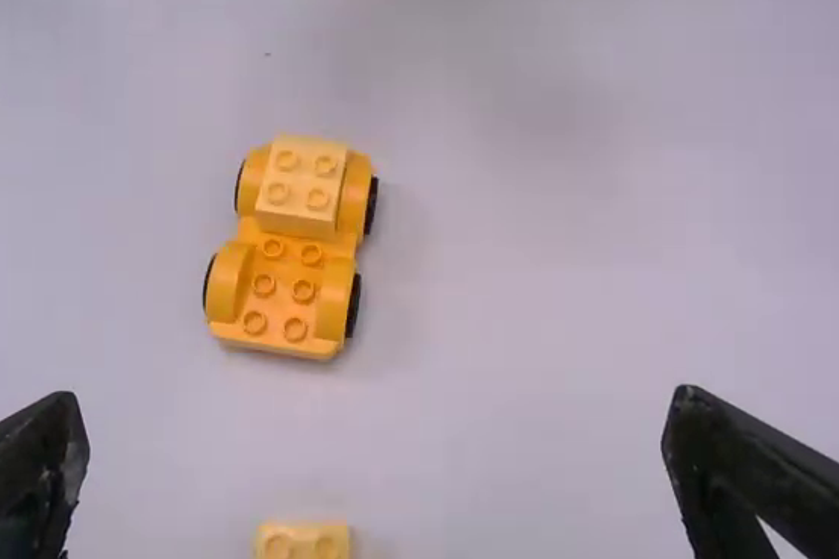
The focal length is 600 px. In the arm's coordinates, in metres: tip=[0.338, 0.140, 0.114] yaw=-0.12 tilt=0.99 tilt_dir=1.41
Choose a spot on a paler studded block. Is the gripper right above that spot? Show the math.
Paler studded block: at (299, 188)
Where the gripper would land: (355, 500)
Offset right in the picture ≈ -0.025 m
Offset up in the picture ≈ 0.113 m
Picture right, in the arm's axes = (cos(yaw), sin(yaw)) = (cos(-0.12), sin(-0.12)) = (0.993, -0.120)
Picture up, in the arm's axes = (-sin(yaw), cos(yaw)) = (0.120, 0.993)
Move = offset right × picture right + offset up × picture up = -0.025 × (0.993, -0.120) + 0.113 × (0.120, 0.993) = (-0.011, 0.115) m
Goal = tip + move = (0.338, 0.140) + (-0.011, 0.115) = (0.327, 0.255) m
Distance to move = √((-0.011)² + 0.115²) = 0.116 m
Lined up (within 0.02 m)? 0.116 ≥ 0.02, so no
